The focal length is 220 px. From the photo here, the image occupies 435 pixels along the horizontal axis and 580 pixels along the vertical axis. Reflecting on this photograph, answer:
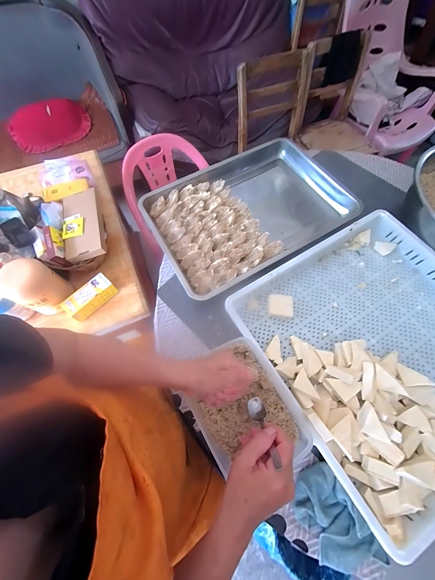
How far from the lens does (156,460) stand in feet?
1.000

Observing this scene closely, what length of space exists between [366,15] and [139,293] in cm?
187.1

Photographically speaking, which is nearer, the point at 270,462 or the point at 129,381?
the point at 270,462

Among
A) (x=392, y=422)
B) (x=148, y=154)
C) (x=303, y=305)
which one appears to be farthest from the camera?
(x=148, y=154)

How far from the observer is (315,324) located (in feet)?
1.574

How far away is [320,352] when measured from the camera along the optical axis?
43.0 cm

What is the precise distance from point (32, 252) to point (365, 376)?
83.5 centimetres

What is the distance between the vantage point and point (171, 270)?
0.546m

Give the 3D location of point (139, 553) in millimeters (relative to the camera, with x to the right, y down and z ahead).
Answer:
(-71, 238, 197)

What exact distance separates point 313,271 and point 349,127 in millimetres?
1282

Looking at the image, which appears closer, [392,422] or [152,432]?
[152,432]

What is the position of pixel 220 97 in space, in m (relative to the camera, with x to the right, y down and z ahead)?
(0.017, -1.221, 1.385)

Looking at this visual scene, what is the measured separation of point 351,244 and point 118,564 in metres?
0.658

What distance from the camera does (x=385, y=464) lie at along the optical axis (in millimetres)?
347

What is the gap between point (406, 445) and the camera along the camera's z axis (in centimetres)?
35.8

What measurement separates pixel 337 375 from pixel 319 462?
0.500ft

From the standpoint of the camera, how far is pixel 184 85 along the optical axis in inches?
51.22

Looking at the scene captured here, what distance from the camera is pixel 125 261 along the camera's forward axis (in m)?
0.725

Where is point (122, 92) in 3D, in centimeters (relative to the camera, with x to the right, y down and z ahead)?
(-51.2, -106.4, 117.9)

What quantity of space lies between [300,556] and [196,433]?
0.611 m

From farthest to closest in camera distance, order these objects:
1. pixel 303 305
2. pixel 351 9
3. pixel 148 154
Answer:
pixel 351 9, pixel 148 154, pixel 303 305

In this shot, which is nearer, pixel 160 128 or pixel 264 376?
pixel 264 376

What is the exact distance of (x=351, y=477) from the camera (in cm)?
37.3
